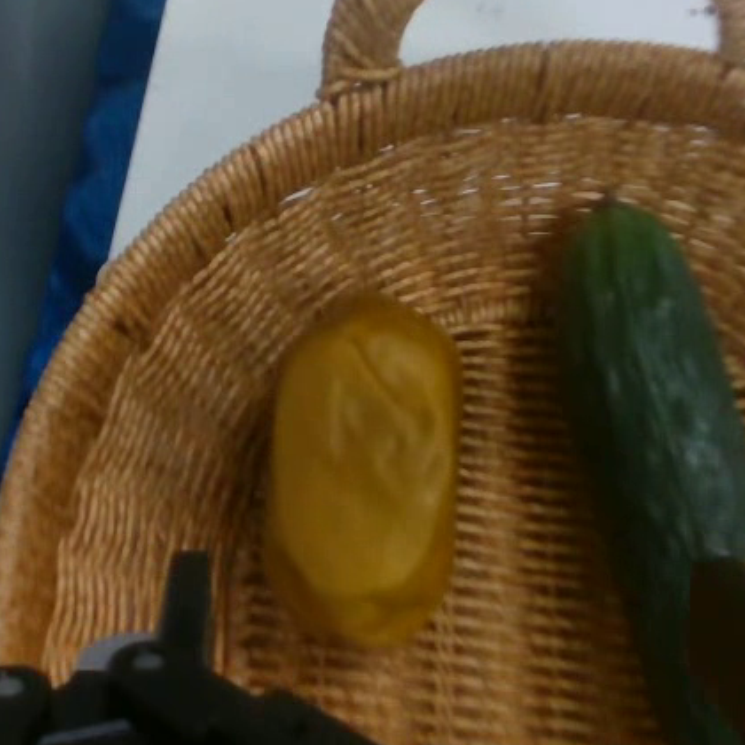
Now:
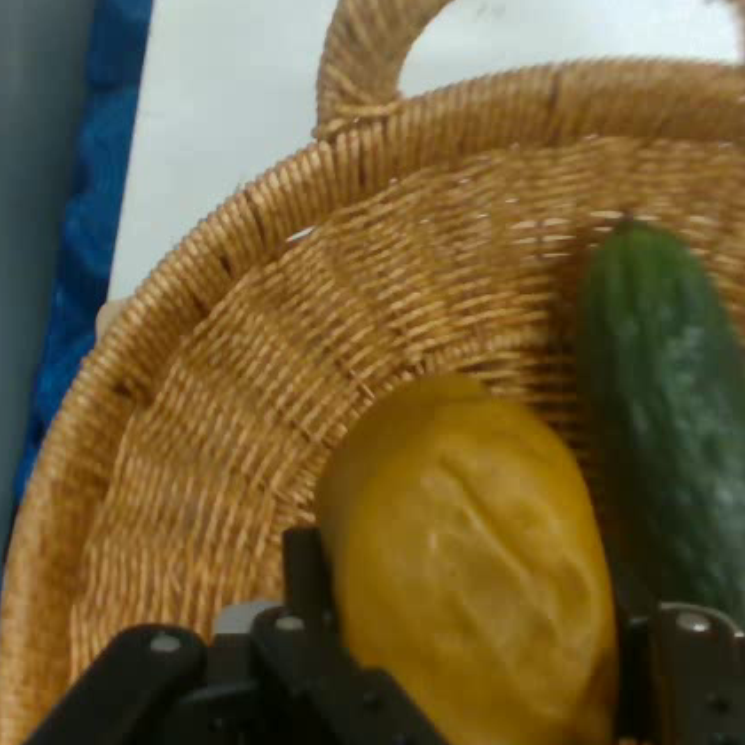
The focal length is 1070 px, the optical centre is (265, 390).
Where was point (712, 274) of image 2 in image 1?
[686, 257]
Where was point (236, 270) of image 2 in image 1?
[237, 222]
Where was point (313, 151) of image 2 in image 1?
[316, 110]
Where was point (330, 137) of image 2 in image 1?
[333, 98]
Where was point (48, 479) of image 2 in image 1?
[46, 407]
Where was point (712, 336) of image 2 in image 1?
[684, 308]
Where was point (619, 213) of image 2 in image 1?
[601, 194]
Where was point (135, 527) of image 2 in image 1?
[125, 469]
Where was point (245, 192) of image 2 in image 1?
[250, 145]
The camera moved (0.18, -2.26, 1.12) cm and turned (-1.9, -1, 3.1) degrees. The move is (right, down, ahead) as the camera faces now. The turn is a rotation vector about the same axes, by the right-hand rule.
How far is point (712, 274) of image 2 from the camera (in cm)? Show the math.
In image 1: (686, 257)
Lens distortion: small
With the camera's turn undone = (686, 257) rotated by (1.9, 1, -3.1) degrees = (701, 196)
Disparity in y = 196 - 274 = -78 px
Pixels from centre = 196 - 390 = -194 px
Depth = (focal length * move down - pixels from centre * move ahead) / disparity = (1070 * (-2.26) - (-194) * 1.12) / (-78) = (-2418.2 - (-217.28)) / (-78) = -2200.92 / (-78) = 28.2 cm
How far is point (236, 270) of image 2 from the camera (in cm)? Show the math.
In image 1: (237, 222)
Lens distortion: small
With the camera's turn undone = (237, 222) rotated by (1.9, 1, -3.1) degrees = (246, 187)
Disparity in y = 187 - 270 = -83 px
Pixels from centre = 187 - 390 = -203 px
Depth = (focal length * move down - pixels from centre * move ahead) / disparity = (1070 * (-2.26) - (-203) * 1.12) / (-83) = (-2418.2 - (-227.36)) / (-83) = -2190.84 / (-83) = 26.4 cm
